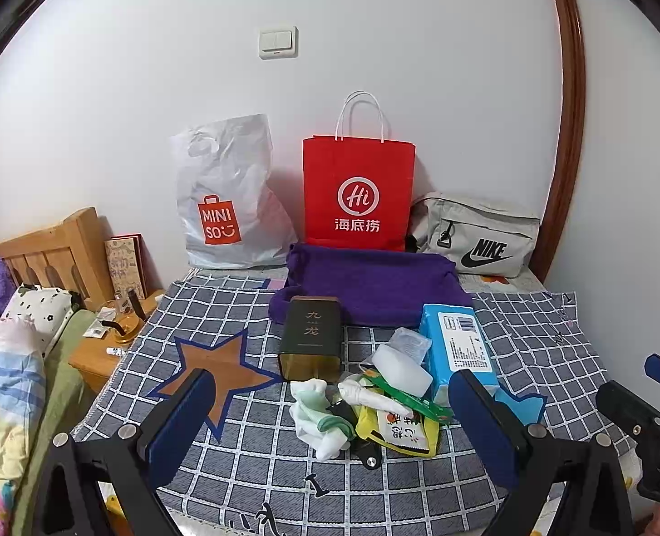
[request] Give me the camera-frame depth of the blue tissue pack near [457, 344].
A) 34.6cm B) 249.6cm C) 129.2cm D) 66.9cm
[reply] A) 34.6cm
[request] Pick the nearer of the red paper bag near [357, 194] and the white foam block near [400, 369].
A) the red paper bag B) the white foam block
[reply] B) the white foam block
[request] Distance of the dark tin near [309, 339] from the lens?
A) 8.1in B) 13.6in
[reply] B) 13.6in
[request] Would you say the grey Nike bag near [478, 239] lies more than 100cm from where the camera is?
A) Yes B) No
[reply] B) No
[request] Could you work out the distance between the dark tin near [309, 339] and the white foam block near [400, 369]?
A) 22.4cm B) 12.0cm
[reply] B) 12.0cm
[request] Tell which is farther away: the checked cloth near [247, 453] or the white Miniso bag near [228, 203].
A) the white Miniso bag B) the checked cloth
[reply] A) the white Miniso bag
